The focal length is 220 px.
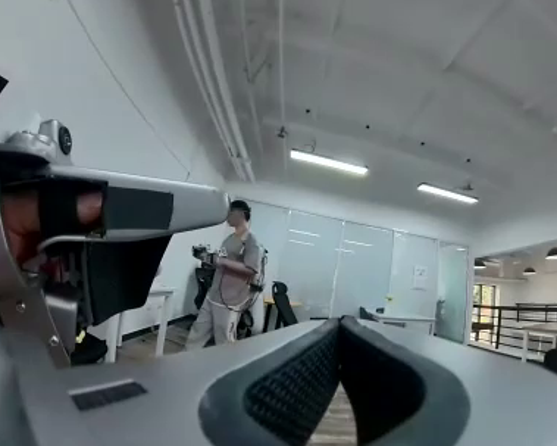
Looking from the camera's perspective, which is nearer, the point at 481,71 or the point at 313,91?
the point at 481,71

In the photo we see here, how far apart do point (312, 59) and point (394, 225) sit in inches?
133.17

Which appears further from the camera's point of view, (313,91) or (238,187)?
(238,187)

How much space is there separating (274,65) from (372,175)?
292.7 centimetres

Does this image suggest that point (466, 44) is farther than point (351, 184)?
No

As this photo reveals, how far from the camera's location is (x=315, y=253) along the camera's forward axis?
13.176 ft

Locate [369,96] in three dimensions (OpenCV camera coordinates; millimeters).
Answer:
(1227, -1846, 2714)

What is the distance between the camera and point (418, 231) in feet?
13.155

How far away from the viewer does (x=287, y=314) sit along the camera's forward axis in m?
2.598

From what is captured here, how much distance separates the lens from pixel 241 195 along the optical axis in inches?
171.60

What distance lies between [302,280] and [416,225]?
265.4 cm

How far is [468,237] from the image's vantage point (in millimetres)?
3914

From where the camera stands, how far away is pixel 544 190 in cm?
202.4

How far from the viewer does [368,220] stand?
13.580 ft

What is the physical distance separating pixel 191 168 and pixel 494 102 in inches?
169.94

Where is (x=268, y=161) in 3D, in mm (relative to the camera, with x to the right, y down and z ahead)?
(-240, -1255, 4535)

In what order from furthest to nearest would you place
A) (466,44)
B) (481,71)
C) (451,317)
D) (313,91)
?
(451,317), (313,91), (481,71), (466,44)

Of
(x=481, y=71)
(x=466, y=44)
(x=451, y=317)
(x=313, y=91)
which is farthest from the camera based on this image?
(x=451, y=317)

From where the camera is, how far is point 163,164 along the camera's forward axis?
97.76 inches

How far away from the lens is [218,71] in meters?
1.893

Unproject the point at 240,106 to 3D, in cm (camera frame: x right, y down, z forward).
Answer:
(-73.1, -196.5, 364.0)

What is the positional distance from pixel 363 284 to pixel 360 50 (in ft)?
12.208

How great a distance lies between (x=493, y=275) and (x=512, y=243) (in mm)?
1192
